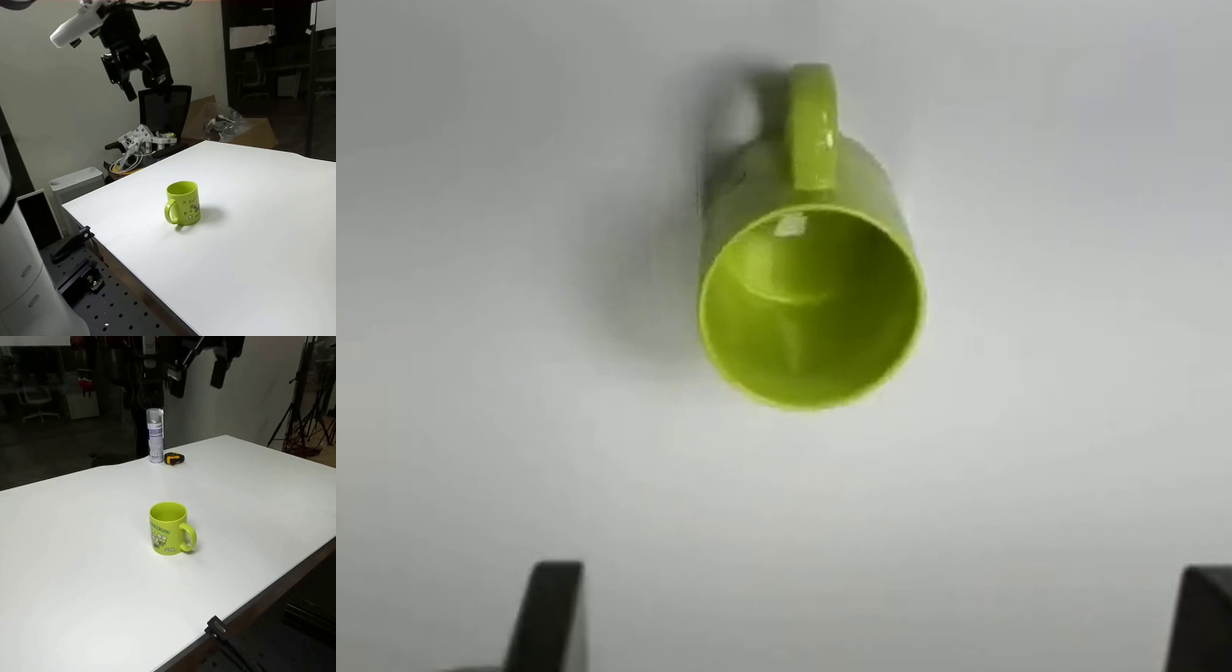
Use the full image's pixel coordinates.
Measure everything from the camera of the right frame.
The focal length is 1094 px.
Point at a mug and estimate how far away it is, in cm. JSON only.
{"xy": [807, 312], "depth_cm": 50.0}
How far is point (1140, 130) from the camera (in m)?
0.464
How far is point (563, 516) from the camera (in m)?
0.589
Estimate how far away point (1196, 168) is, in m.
0.473
